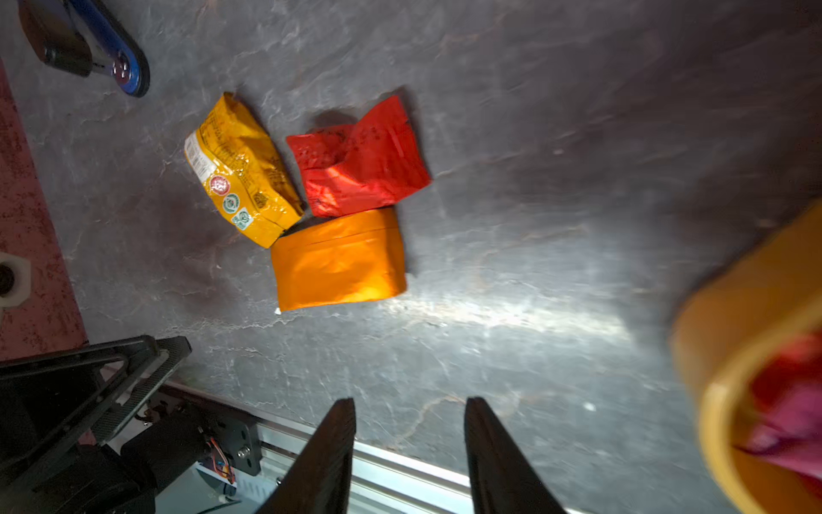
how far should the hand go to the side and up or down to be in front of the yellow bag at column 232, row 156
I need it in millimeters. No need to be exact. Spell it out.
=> left one hundred thirty-three millimetres, then up fifty-two millimetres
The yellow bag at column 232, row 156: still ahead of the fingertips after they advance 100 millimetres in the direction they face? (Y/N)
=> Y
